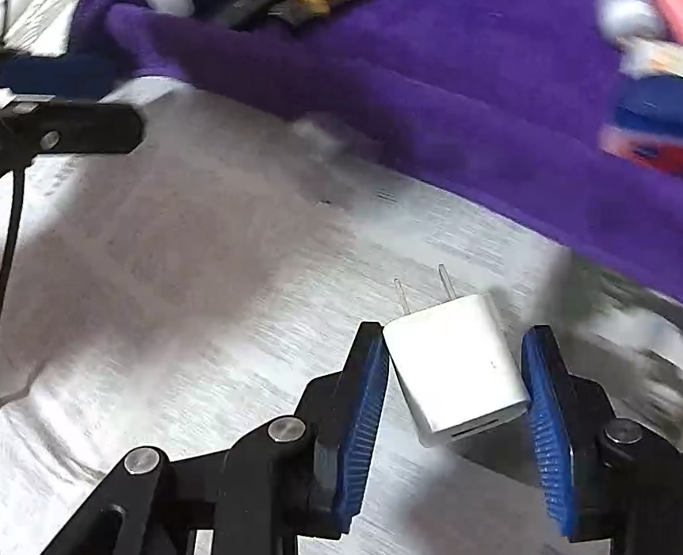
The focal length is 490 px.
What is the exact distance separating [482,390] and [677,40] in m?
0.177

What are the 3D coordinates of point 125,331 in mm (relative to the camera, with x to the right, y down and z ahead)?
(-80, 21, 167)

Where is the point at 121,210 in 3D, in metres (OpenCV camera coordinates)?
(-0.095, -0.025, 0.192)

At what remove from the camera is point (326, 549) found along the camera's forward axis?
0.122 meters

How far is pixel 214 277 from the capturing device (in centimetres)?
16.7

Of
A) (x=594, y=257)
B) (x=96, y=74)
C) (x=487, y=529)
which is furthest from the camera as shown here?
(x=96, y=74)

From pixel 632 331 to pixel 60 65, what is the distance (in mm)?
247

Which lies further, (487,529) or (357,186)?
(357,186)

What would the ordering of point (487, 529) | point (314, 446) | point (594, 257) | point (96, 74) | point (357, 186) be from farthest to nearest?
1. point (96, 74)
2. point (357, 186)
3. point (594, 257)
4. point (487, 529)
5. point (314, 446)

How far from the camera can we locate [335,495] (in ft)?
0.241

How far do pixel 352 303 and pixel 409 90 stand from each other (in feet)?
0.219

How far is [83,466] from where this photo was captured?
0.146 m

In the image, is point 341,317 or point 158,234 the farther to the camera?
point 158,234

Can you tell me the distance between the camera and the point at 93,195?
20.1 centimetres

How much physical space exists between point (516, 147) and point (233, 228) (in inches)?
4.06

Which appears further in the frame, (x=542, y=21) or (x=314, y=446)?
(x=542, y=21)

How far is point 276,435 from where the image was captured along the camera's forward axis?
8.4cm

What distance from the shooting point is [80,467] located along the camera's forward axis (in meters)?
0.145

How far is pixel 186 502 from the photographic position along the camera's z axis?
77mm

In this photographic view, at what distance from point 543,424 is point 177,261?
0.450 feet

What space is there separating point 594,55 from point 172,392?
0.680 feet

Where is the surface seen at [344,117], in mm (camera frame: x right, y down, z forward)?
(0, -53, 158)

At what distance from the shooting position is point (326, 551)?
0.121 meters
